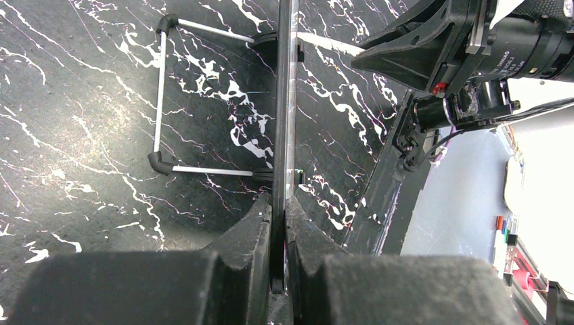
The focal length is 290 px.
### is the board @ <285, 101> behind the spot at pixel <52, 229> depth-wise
No.

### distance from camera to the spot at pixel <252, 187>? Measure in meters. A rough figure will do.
Approximately 0.33 m.

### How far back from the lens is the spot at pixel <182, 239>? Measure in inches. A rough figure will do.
Approximately 11 in.

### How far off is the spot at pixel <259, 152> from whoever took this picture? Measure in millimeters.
Approximately 337 mm.

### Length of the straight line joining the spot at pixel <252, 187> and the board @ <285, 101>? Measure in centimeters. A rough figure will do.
Approximately 21 cm.

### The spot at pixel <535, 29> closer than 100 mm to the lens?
No.

